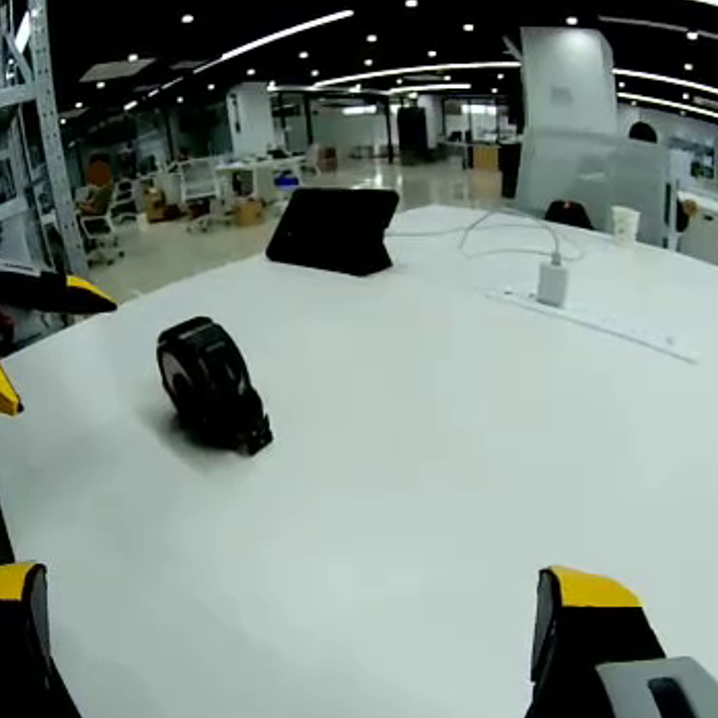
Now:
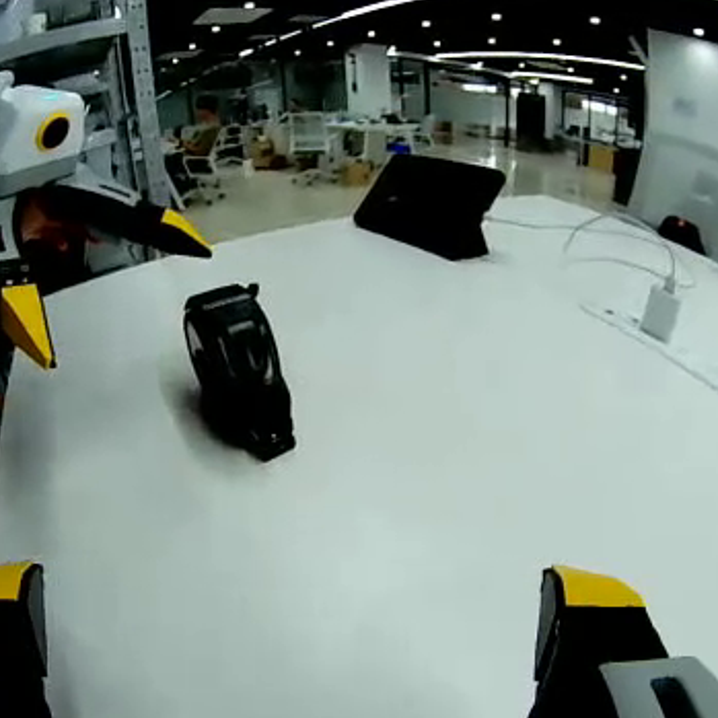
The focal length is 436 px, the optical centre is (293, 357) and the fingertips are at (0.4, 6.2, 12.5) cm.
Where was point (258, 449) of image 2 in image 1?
[244, 445]
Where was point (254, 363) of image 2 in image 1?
[232, 374]
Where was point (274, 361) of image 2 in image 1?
[244, 373]
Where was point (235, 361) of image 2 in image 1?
[215, 374]
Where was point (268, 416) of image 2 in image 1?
[247, 418]
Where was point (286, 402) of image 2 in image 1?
[259, 406]
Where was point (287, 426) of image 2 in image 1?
[263, 424]
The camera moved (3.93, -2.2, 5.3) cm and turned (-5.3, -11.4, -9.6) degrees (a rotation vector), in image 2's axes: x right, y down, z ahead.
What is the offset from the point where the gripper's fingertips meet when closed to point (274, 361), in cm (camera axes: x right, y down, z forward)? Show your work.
Same point in image 1: (244, 373)
Lens distortion: small
Without the rotation = (244, 373) rotated by (5.3, 11.4, 9.6) degrees = (332, 332)
Shift in x = 332 − 274 = 58 px
Pixels from centre = 332 − 293 = 39 px
Depth = (focal length × move right − pixels from centre × move ahead) ÷ shift = (436 × 3.93 − 39 × 5.3) ÷ 58 = (1713.48 − 206.7) ÷ 58 = 1506.78 ÷ 58 = 26.0 cm
Right of the camera = (x − centre x) × depth ÷ focal length = (274 − 293) × 26.0 ÷ 436 = -1.1 cm
Down from the camera = (y − centre y) × depth ÷ focal length = (361 − 357) × 26.0 ÷ 436 = 0.2 cm
Offset = (right, down, depth) − fingertips = (-1.1, 0.2, 26.0) − (0.4, 6.2, 12.5) = (-1.5, -6.0, 13.5) cm
Would the fingertips close on that exact spot? no
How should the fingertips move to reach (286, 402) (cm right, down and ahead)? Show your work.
Same point in image 1: (259, 406)
Lens distortion: small
Without the rotation = (259, 406) rotated by (5.3, 11.4, 9.6) degrees = (341, 367)
Shift in x = 341 − 286 = 55 px
Pixels from centre = 341 − 293 = 48 px
Depth = (focal length × move right − pixels from centre × move ahead) ÷ shift = (436 × 3.93 − 48 × 5.3) ÷ 55 = (1713.48 − 254.4) ÷ 55 = 1459.08 ÷ 55 = 26.5 cm
Right of the camera = (x − centre x) × depth ÷ focal length = (286 − 293) × 26.5 ÷ 436 = -0.4 cm
Down from the camera = (y − centre y) × depth ÷ focal length = (402 − 357) × 26.5 ÷ 436 = 2.7 cm
Offset = (right, down, depth) − fingertips = (-0.4, 2.7, 26.5) − (0.4, 6.2, 12.5) = (-0.8, -3.5, 14.0) cm
Would the fingertips close on that exact spot? no
